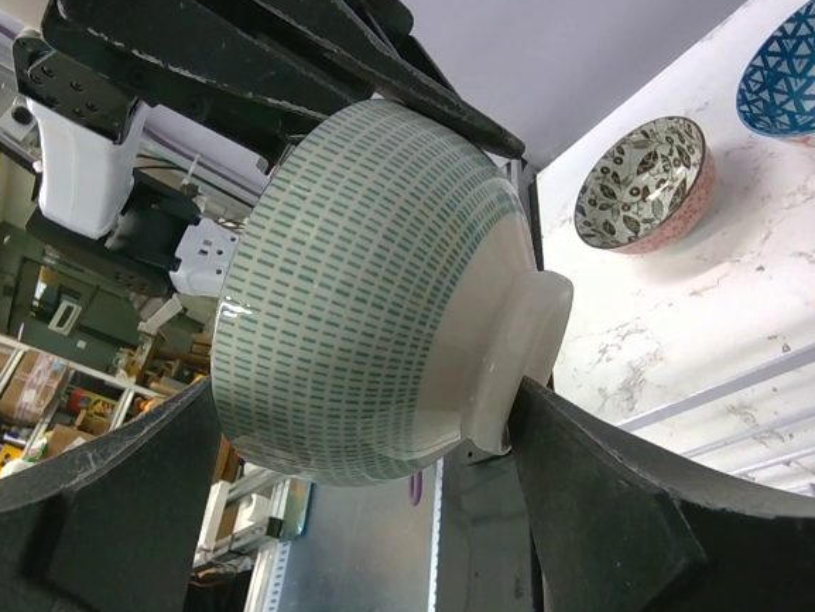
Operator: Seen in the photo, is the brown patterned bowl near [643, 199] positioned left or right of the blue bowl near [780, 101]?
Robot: left
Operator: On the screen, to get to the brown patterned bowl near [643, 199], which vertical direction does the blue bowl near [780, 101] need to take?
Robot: down
